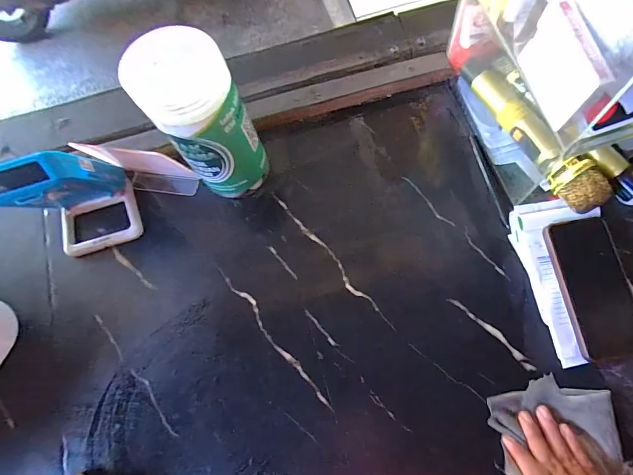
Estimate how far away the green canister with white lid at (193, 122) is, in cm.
40.1
